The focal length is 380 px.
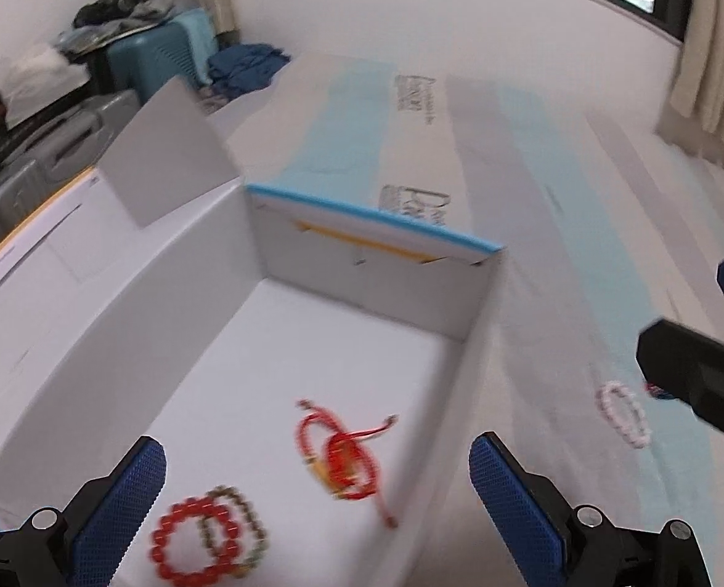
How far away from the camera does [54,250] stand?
0.348 metres

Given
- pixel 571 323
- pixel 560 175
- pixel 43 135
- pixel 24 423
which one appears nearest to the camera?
pixel 24 423

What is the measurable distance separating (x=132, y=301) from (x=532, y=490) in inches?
10.63

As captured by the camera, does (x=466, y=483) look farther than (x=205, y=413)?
No

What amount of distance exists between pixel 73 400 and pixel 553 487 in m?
0.277

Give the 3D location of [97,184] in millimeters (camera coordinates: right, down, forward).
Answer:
(-340, -157, 398)

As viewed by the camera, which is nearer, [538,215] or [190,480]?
[190,480]

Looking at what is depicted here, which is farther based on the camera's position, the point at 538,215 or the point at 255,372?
the point at 538,215

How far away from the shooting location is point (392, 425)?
297 millimetres

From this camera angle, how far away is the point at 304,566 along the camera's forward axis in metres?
0.215

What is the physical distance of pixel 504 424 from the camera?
0.303 metres

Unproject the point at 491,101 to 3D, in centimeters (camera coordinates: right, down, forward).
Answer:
(36.2, -52.8, 89.9)

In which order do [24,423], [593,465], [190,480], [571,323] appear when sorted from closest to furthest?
[24,423], [190,480], [593,465], [571,323]

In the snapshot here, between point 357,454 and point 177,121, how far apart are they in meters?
0.338

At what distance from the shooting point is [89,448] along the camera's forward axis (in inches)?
8.51

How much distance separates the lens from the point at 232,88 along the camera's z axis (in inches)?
34.66

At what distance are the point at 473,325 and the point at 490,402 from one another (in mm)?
70

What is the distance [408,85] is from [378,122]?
0.804 feet

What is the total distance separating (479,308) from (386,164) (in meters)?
0.397

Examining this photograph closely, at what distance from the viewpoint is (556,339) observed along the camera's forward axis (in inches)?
14.91

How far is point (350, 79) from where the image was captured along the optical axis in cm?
91.2

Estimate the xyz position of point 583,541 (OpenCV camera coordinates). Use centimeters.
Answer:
(4.8, 4.8, 5.6)

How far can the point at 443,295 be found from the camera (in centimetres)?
32.5
